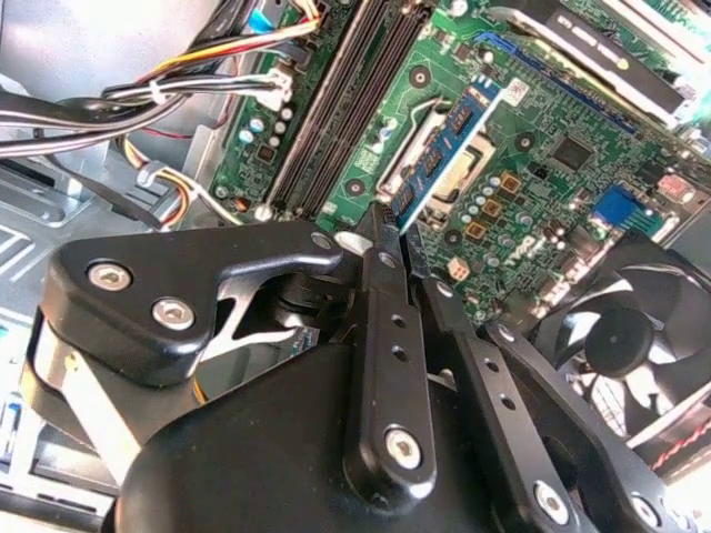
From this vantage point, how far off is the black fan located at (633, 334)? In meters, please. Roughly 0.209 m.
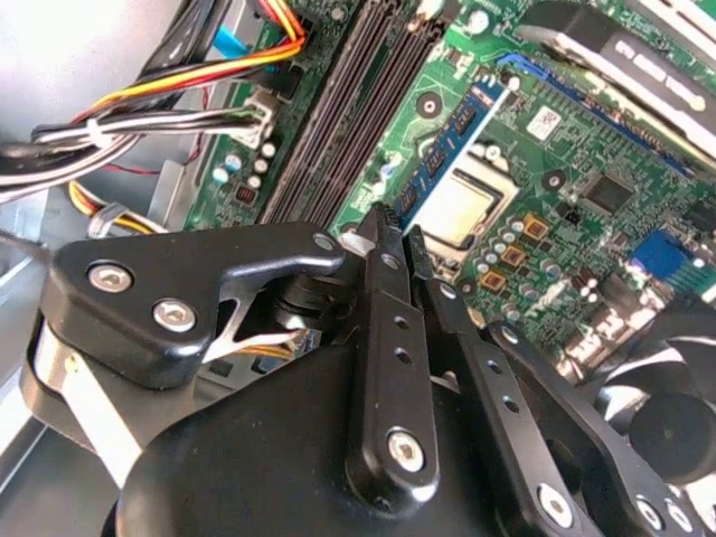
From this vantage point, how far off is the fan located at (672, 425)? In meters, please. Roughly 0.178 m.
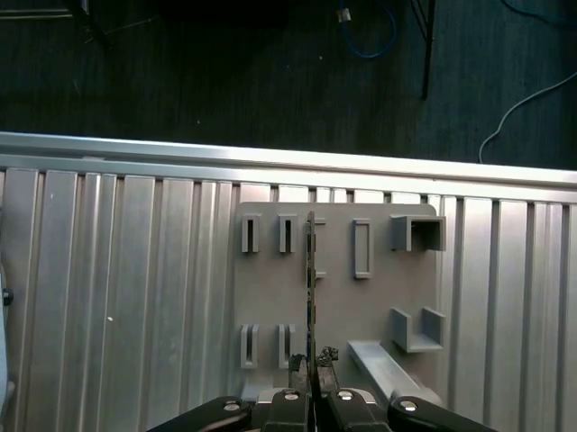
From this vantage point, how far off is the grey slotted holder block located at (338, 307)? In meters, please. Roughly 0.363 m.
